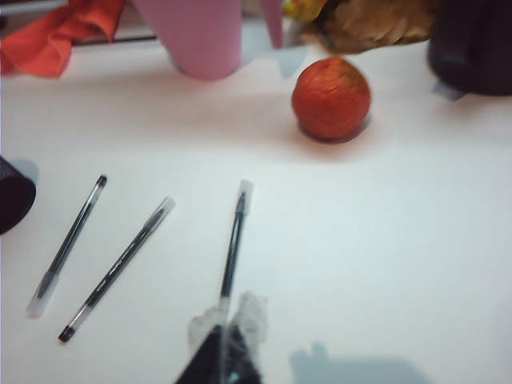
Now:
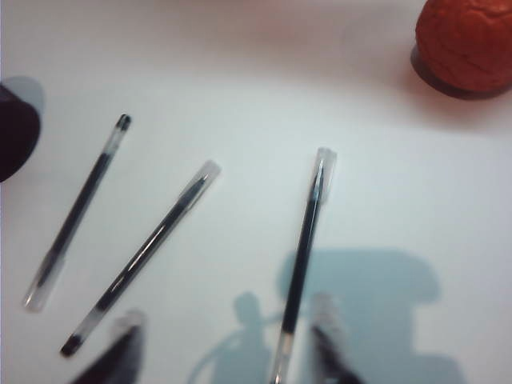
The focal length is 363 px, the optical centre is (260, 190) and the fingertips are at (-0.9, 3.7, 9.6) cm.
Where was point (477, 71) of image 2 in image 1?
[327, 125]
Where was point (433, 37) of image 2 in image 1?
[298, 108]
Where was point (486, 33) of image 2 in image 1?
[323, 102]
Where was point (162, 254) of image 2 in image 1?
[134, 263]
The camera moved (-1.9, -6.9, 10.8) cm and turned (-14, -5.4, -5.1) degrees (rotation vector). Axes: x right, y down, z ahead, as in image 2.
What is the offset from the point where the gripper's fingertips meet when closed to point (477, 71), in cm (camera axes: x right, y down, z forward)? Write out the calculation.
Same point in image 1: (327, 125)
Lens distortion: small
Corrected for the turn = (327, 125) rotated by (14, 5.4, 5.1) degrees = (380, 33)
Disparity in x = 380 - 477 = -97 px
Pixels from centre = 380 - 260 = 120 px
Depth = (focal length * move right - pixels from centre * move ahead) / disparity = (363 * (-1.9) - 120 * 10.8) / (-97) = (-689.7 - 1296) / (-97) = -1985.7 / (-97) = 20.5 cm
Right of the camera = (x - centre x) * depth / focal length = (477 - 260) * 20.5 / 363 = 12.3 cm
Down from the camera = (y - centre y) * depth / focal length = (71 - 190) * 20.5 / 363 = -6.7 cm
Offset = (right, down, depth) - fingertips = (12.3, -6.7, 20.5) - (-0.9, 3.7, 9.6) = (13.2, -10.4, 10.9) cm
Between the fingers? no
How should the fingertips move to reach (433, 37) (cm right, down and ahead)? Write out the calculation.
Same point in image 1: (298, 108)
Lens distortion: small
Corrected for the turn = (298, 108) rotated by (14, 5.4, 5.1) degrees = (351, 11)
Disparity in x = 351 - 433 = -82 px
Pixels from centre = 351 - 260 = 91 px
Depth = (focal length * move right - pixels from centre * move ahead) / disparity = (363 * (-1.9) - 91 * 10.8) / (-82) = (-689.7 - 982.8) / (-82) = -1672.5 / (-82) = 20.4 cm
Right of the camera = (x - centre x) * depth / focal length = (433 - 260) * 20.4 / 363 = 9.7 cm
Down from the camera = (y - centre y) * depth / focal length = (37 - 190) * 20.4 / 363 = -8.6 cm
Offset = (right, down, depth) - fingertips = (9.7, -8.6, 20.4) - (-0.9, 3.7, 9.6) = (10.6, -12.3, 10.8) cm
Between the fingers? no
